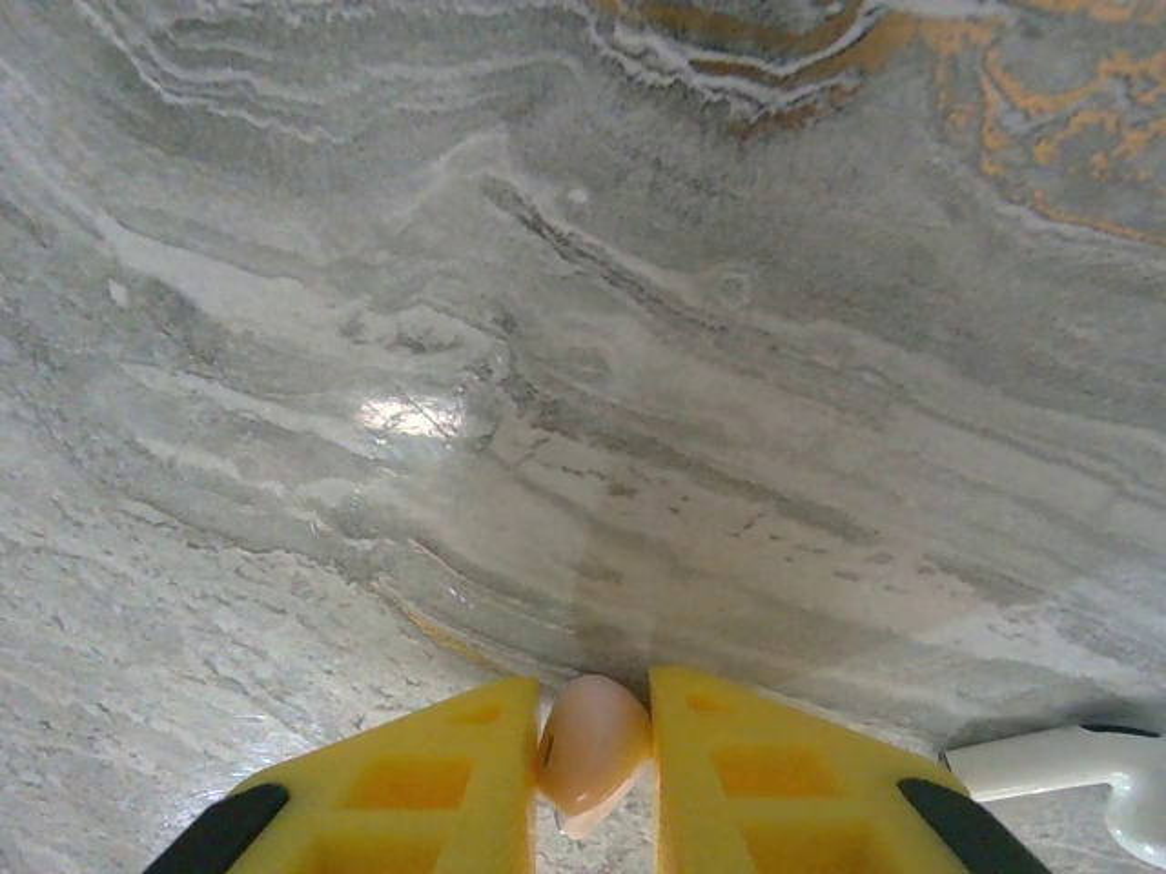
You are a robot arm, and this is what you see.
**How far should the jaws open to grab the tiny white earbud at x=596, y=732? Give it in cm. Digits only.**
1.3

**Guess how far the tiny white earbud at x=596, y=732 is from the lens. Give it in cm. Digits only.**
8.5

